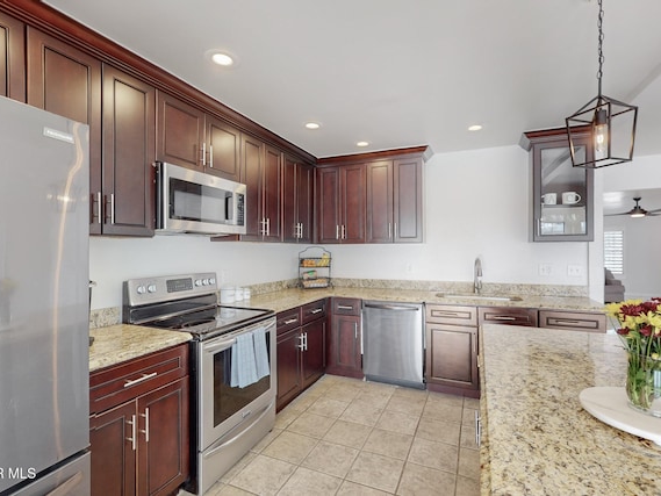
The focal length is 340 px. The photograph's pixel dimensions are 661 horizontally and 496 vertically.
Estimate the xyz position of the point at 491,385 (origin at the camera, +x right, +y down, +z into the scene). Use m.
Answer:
(0.56, 0.48, 1.19)

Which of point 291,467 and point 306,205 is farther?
point 306,205

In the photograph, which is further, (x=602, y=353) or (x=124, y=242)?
(x=124, y=242)

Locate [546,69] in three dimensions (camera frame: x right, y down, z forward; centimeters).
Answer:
(130, -108, 206)

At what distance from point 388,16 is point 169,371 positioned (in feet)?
6.79

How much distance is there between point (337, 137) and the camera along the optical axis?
333 cm

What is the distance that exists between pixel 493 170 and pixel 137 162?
334cm

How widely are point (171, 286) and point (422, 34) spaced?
2.22 meters

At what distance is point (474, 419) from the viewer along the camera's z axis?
2769 millimetres

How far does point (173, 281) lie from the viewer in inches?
96.6

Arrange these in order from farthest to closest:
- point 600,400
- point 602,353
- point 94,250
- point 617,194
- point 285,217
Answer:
point 617,194 > point 285,217 > point 94,250 > point 602,353 > point 600,400

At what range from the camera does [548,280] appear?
3.46 m

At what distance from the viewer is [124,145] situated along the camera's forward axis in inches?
72.4

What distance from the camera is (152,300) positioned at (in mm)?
2264

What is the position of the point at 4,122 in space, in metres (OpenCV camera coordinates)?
(-0.99, -0.38, 1.01)

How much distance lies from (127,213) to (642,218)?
11724 mm

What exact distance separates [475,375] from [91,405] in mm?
2953

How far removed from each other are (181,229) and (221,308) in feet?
2.84

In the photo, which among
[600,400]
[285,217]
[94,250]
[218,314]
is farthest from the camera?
[285,217]

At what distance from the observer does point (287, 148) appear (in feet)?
11.3

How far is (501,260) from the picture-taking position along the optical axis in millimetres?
3613

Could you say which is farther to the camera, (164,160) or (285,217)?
(285,217)

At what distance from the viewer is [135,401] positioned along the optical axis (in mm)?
1581
